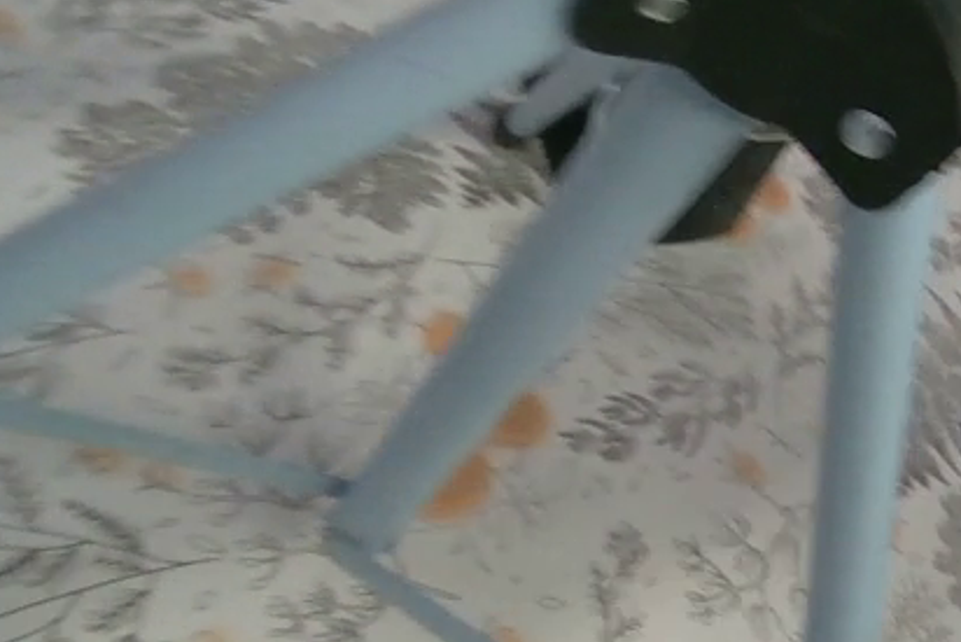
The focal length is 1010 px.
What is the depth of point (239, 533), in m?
0.310
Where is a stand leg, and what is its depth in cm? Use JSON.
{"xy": [885, 239], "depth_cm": 13.9}
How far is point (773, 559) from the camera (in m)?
0.409
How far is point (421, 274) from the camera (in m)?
0.392
